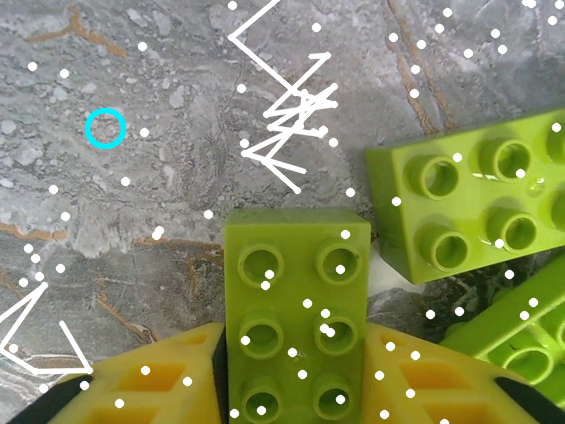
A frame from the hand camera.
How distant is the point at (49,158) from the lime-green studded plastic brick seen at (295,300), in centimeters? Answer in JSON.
{"value_cm": 6.9}
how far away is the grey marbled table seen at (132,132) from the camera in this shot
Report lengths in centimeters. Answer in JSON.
{"value_cm": 8.4}
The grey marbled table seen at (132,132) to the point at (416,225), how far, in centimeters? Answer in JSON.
{"value_cm": 7.0}
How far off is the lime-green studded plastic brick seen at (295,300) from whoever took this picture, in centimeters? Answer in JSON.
{"value_cm": 7.7}
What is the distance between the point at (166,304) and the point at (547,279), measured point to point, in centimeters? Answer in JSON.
{"value_cm": 9.9}
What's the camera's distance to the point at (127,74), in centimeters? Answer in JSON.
{"value_cm": 8.2}
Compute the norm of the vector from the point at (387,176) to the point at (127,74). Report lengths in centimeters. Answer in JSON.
{"value_cm": 6.6}
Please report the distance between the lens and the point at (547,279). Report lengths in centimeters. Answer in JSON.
{"value_cm": 8.7}
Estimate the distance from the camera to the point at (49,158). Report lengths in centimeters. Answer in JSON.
{"value_cm": 8.3}
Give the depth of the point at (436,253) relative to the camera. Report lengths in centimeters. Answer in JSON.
{"value_cm": 7.9}
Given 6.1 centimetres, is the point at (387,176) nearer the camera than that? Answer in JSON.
{"value": false}
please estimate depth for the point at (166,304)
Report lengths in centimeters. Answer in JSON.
{"value_cm": 9.3}
